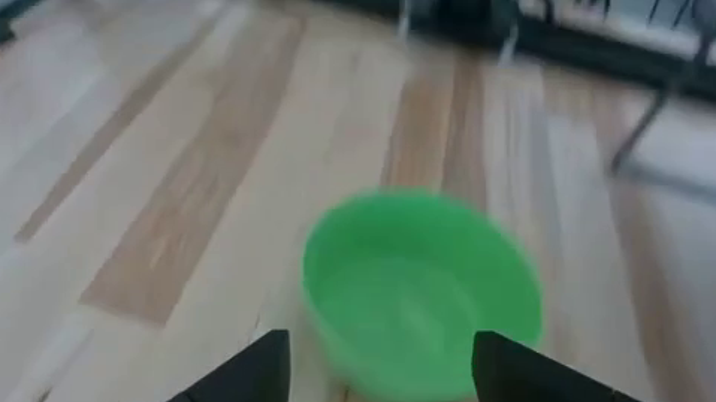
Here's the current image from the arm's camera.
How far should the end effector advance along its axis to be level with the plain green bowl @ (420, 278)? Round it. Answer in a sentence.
The gripper's remaining advance to be level with the plain green bowl is 17 cm.
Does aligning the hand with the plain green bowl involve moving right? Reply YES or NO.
YES.
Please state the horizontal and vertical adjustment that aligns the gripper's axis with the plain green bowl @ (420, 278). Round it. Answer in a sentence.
The in-plane displacement from the gripper axis to the plain green bowl @ (420, 278) amounts to 4 cm right and 5 cm down.
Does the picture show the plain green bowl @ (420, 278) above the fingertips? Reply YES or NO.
YES.
